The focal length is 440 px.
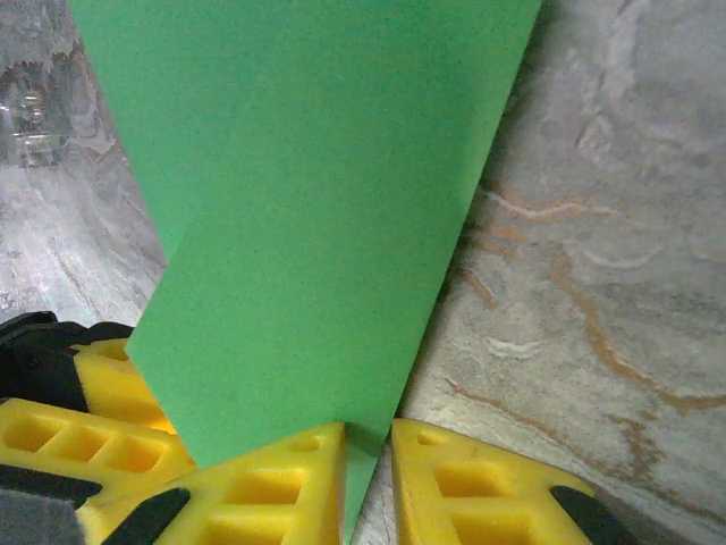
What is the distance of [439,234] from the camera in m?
0.071

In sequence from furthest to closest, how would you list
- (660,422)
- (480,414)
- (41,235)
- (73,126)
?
(41,235), (73,126), (480,414), (660,422)

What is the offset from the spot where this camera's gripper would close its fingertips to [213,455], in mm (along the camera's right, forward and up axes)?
(-37, 13, -9)

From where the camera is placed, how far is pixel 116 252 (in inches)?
8.25

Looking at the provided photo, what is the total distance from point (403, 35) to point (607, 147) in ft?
0.107

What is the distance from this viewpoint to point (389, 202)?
0.242 ft

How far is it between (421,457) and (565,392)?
2.5 cm

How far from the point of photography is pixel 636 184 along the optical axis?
5.1 cm

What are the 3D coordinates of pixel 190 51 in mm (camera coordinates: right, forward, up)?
(-33, 82, 41)

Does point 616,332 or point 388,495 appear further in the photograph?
point 388,495

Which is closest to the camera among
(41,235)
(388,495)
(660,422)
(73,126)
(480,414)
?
(660,422)

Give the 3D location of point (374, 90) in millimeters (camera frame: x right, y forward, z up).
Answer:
(2, 69, 28)

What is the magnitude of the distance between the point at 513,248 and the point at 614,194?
0.050 feet

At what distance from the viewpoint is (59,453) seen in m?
0.097

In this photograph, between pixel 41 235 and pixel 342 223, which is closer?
pixel 342 223

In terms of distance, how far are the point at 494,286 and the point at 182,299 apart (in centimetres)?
6.4

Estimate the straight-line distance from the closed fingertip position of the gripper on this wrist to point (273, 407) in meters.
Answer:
0.022

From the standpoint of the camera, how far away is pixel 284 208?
0.081 metres

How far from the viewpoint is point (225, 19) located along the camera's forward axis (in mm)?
77

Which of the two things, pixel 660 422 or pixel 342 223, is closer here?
pixel 660 422

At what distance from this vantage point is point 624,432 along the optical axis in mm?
60

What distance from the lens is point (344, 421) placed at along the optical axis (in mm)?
94

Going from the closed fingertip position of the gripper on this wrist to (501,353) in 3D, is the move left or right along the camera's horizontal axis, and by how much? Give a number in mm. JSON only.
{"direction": "right", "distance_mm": 21}

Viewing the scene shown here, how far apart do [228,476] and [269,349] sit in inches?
1.15

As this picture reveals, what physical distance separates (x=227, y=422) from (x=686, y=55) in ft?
0.340

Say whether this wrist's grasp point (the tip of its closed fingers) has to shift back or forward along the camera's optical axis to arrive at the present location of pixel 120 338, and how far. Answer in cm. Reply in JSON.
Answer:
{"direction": "forward", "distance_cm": 5.1}

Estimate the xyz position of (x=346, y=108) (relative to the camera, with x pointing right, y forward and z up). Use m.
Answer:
(-0.003, 0.071, 0.026)
